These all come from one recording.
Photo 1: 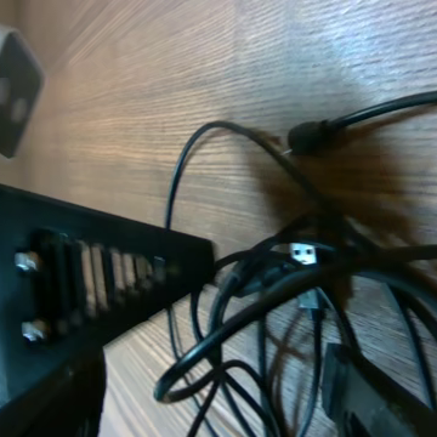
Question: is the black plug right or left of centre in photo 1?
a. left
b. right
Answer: b

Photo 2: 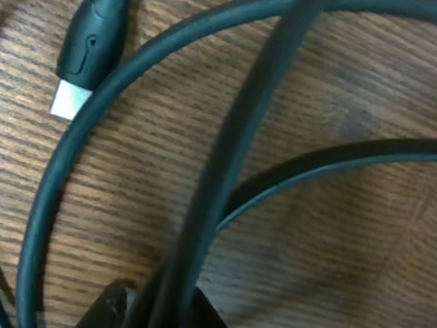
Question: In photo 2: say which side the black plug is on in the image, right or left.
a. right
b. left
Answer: b

